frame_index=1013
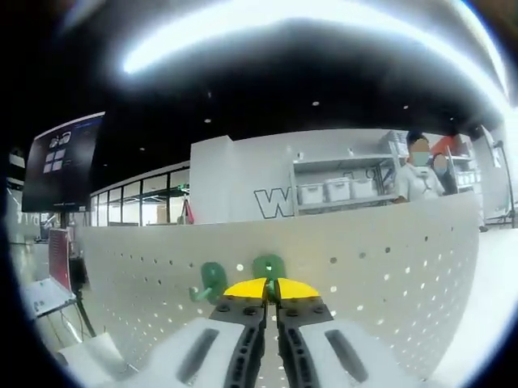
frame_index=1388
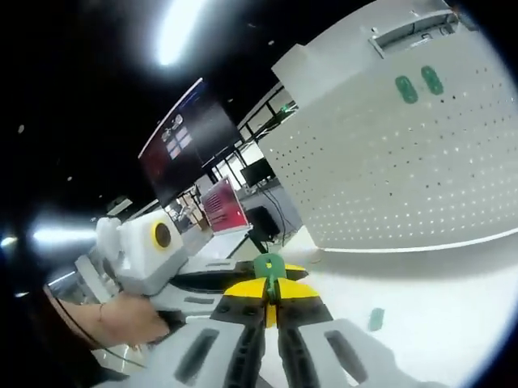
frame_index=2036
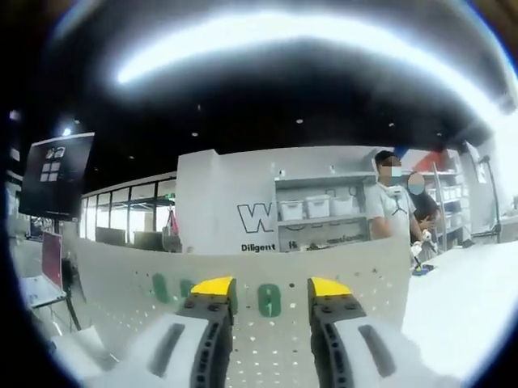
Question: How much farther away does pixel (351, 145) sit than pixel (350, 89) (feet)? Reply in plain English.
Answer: From the viewpoint, pixel (351, 145) is farther than pixel (350, 89) by approximately 3.6 feet.

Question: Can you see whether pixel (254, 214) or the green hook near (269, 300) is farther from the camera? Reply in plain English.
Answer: Of the pair pixel (254, 214) and the green hook near (269, 300), the one farther out is pixel (254, 214).

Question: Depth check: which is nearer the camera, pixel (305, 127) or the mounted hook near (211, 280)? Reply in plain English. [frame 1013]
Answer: Depth-wise, of pixel (305, 127) and the mounted hook near (211, 280), the nearer is the mounted hook near (211, 280).

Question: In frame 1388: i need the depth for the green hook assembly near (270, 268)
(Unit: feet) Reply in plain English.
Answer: In camera coordinates, the green hook assembly near (270, 268) has a depth of 0.4 feet.

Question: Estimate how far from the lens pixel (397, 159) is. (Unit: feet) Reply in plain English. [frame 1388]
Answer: The camera is separated from pixel (397, 159) by 0.7 feet.

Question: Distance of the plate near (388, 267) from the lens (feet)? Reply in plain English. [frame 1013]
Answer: The distance from the camera to the plate near (388, 267) is 0.4 feet.

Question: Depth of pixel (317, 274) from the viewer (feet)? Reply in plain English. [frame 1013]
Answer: Pixel (317, 274) lies at roughly 0.4 feet from the camera.

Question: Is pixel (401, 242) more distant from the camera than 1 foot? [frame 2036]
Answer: No

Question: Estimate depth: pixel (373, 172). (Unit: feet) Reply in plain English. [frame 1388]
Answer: The camera sees pixel (373, 172) at a depth of 0.9 feet.

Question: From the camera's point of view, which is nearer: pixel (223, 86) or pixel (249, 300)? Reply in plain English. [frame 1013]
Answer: Of pixel (223, 86) and pixel (249, 300), the one in front from the camera's view is pixel (249, 300).

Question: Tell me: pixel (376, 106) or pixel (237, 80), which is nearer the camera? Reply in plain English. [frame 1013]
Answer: Depth-wise, of pixel (376, 106) and pixel (237, 80), the nearer is pixel (237, 80).

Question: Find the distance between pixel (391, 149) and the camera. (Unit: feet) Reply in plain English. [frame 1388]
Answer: Pixel (391, 149) is at a depth of 0.7 feet.

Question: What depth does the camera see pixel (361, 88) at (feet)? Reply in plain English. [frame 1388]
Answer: Along the camera's viewing axis, pixel (361, 88) is 0.7 feet out.

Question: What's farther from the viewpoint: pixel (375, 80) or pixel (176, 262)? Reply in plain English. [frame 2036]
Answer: For pixel (375, 80) versus pixel (176, 262), the deeper object is pixel (375, 80).

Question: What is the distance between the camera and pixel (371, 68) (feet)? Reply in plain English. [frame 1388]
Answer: Measured from the camera, pixel (371, 68) is 0.5 feet away.

